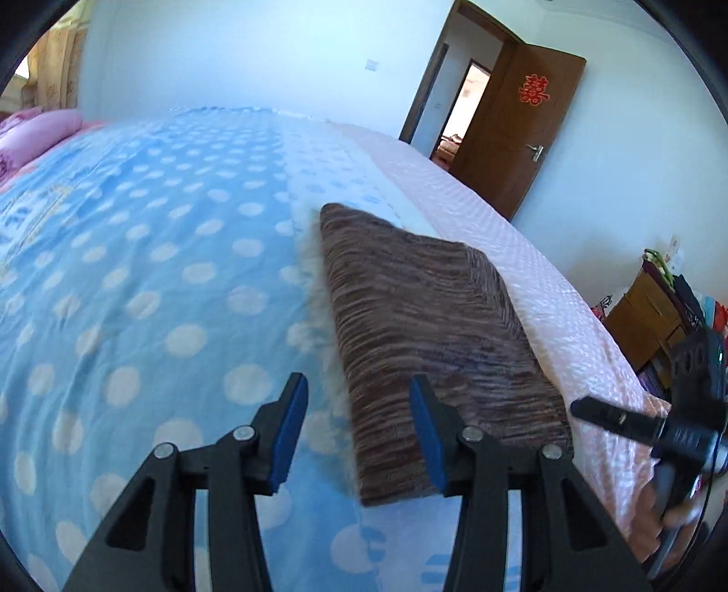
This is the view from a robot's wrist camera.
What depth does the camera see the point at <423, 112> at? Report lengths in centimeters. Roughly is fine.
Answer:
~319 cm
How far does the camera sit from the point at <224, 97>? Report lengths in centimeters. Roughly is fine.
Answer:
~138 cm
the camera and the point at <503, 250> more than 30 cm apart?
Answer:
Yes
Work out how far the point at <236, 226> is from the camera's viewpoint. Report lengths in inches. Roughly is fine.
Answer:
~11 in
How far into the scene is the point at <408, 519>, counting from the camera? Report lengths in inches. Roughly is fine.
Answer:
~5 in
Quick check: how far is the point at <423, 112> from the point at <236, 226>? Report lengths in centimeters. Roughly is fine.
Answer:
~417 cm
